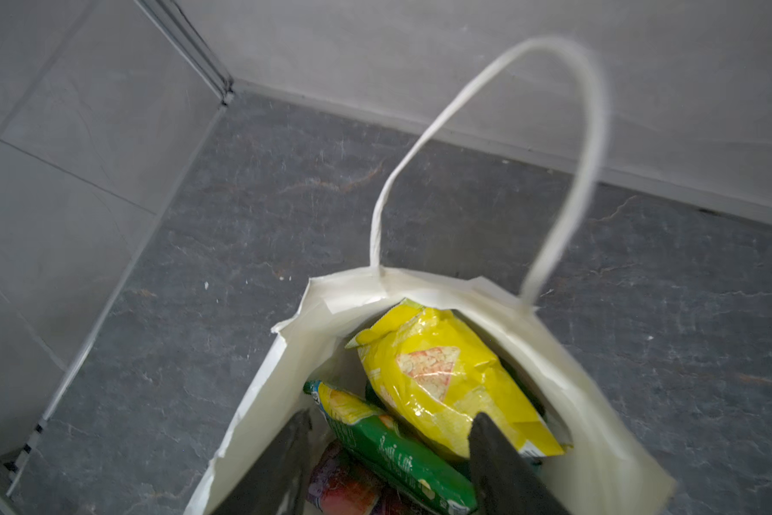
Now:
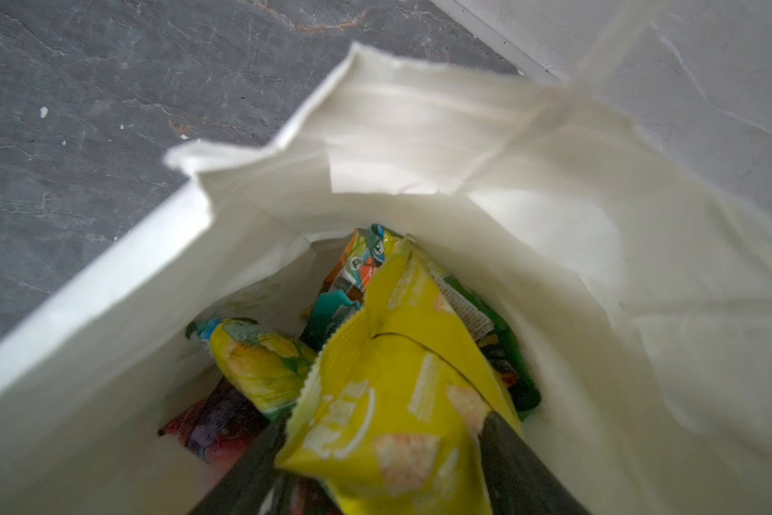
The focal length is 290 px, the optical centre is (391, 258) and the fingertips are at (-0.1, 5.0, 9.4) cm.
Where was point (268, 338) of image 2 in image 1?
[347, 390]
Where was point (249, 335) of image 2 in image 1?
[337, 387]
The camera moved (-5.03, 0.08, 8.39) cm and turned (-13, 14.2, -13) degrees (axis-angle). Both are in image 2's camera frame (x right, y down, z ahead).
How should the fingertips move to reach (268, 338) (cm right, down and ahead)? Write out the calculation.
Same point in image 1: (347, 390)
Lens distortion: small, but non-square pixels can throw off triangulation
Estimated depth ~ 14.3 cm
Right of the camera ~ -6.1 cm
Down from the camera ~ 3.7 cm
Offset = (right, down, depth) - fingertips = (-6.1, 3.7, 14.3) - (-0.1, 5.0, 9.4) = (-6.0, -1.3, 4.9) cm
Between the fingers? no
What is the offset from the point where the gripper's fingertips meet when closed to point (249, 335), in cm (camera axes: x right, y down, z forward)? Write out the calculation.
Same point in image 1: (337, 387)
Lens distortion: small, but non-square pixels can throw off triangulation
Estimated depth ~ 13.8 cm
Right of the camera ~ -6.8 cm
Down from the camera ~ 3.4 cm
Offset = (right, down, depth) - fingertips = (-6.8, 3.4, 13.8) - (-0.1, 5.0, 9.4) = (-6.7, -1.6, 4.4) cm
Between the fingers? no
